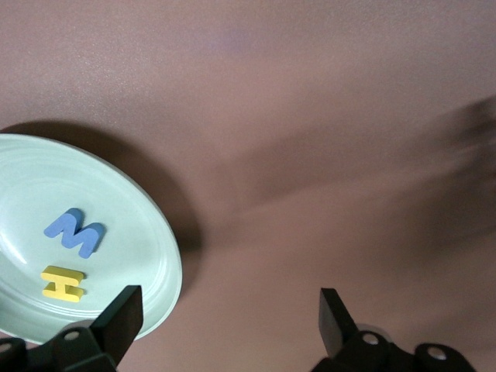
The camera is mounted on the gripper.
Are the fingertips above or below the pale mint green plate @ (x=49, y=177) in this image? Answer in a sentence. The fingertips appear below the pale mint green plate @ (x=49, y=177) in the image.
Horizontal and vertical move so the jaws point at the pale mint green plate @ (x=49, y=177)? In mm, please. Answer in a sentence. Centering the claw on the pale mint green plate @ (x=49, y=177) means moving it 138 millimeters left and 66 millimeters up.
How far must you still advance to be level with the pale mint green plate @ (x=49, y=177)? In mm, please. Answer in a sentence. Counting only the direction the gripper points, the pale mint green plate @ (x=49, y=177) is ahead of the jaw tips by 61 millimeters.
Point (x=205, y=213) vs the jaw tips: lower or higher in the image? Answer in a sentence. In the image, point (x=205, y=213) appears higher than the jaw tips.
